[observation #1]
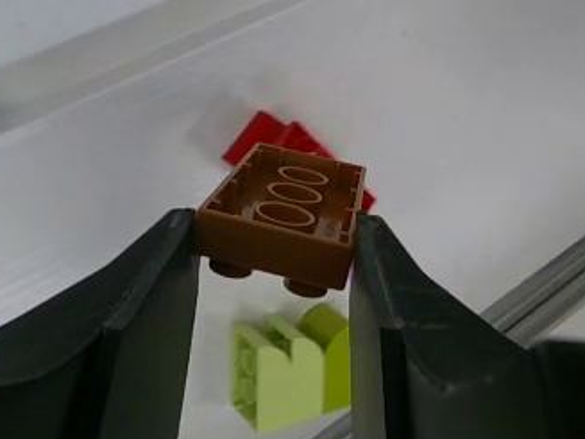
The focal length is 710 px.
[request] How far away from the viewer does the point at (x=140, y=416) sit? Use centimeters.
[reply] 9.7 cm
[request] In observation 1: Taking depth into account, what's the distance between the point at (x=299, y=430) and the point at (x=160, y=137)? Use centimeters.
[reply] 19.5 cm
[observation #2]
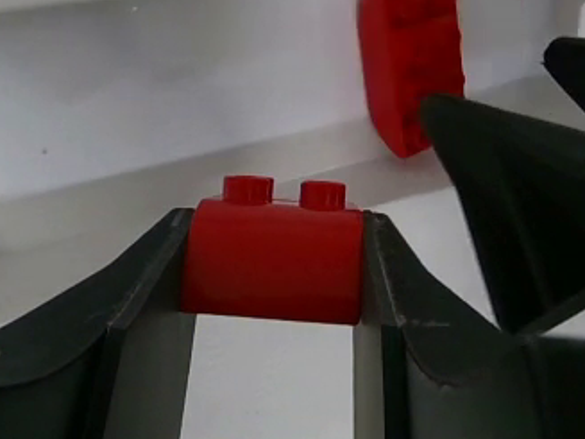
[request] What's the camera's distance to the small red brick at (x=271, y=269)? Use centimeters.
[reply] 12.8 cm
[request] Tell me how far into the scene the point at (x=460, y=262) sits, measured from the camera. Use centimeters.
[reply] 33.7 cm
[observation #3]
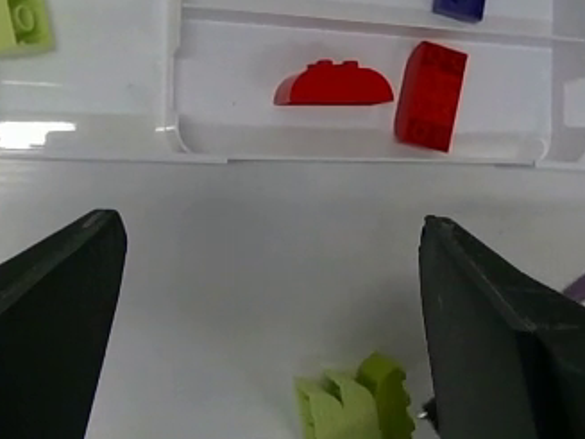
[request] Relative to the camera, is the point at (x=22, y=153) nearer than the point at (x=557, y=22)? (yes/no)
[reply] Yes
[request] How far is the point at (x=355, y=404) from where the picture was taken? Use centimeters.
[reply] 41.5 cm
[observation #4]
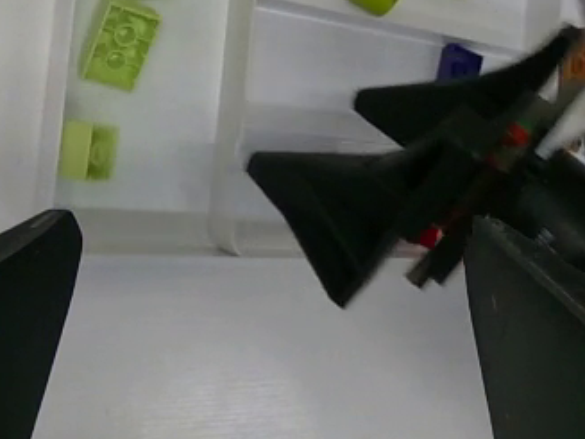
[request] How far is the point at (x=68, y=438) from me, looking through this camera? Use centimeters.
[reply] 42.8 cm
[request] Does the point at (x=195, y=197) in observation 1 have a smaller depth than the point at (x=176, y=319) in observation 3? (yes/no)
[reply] Yes
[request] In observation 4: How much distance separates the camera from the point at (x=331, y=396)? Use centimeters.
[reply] 51.8 cm
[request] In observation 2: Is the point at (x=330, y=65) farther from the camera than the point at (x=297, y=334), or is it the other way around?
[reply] The point at (x=297, y=334)
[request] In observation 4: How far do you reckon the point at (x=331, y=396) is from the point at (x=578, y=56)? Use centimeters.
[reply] 30.9 cm
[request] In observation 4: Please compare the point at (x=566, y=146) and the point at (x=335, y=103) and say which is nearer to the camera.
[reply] The point at (x=566, y=146)
